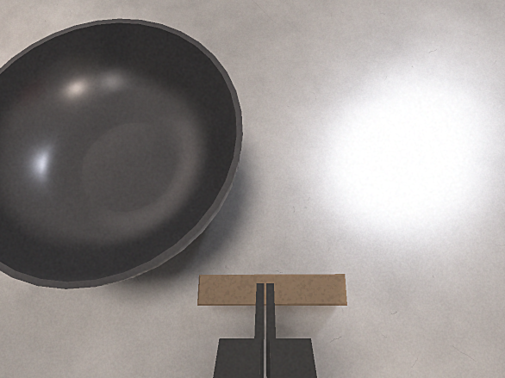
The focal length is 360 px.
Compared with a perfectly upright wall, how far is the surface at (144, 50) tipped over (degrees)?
25
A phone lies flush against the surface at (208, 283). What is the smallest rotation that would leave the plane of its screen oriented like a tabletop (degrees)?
0
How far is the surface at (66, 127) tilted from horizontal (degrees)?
32
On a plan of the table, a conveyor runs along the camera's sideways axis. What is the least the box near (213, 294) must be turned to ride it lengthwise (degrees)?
1
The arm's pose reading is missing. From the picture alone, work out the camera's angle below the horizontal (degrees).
72
